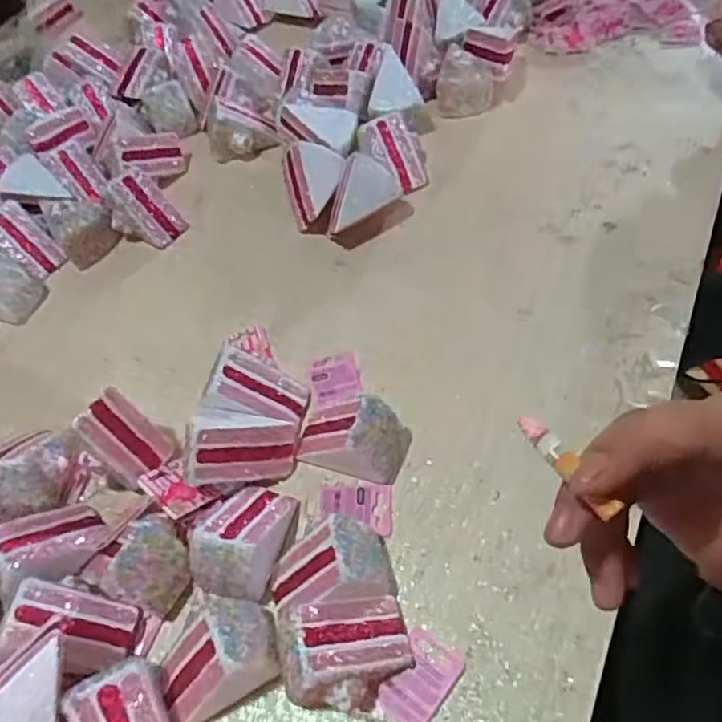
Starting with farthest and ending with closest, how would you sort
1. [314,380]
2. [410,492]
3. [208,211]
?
[208,211] → [314,380] → [410,492]

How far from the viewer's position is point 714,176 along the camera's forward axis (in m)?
0.69

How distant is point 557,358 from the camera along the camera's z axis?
59.5 cm

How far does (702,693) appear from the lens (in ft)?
1.32

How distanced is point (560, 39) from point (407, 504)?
68.1 centimetres

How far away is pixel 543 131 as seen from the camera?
77.6 centimetres

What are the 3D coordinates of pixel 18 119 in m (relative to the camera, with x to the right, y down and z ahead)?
(-0.454, -0.320, 0.840)

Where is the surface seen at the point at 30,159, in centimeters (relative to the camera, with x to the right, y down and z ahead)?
(-39.7, -24.2, 76.2)

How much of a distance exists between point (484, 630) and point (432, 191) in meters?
0.48

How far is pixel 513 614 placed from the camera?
1.527ft

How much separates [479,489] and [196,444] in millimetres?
236

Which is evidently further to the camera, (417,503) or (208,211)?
(208,211)

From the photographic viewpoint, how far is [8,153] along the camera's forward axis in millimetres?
814

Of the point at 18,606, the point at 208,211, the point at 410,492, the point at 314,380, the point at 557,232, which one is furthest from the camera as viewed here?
the point at 208,211

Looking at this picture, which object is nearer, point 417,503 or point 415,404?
point 417,503

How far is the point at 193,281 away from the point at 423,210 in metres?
0.28

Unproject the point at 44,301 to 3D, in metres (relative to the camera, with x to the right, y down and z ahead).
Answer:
(-0.368, -0.069, 0.737)

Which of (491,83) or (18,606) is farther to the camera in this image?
(491,83)

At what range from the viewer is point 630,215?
68.3 centimetres

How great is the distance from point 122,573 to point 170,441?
138mm

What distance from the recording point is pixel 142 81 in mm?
870

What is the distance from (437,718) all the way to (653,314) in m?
0.40

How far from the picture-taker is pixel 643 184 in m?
0.71
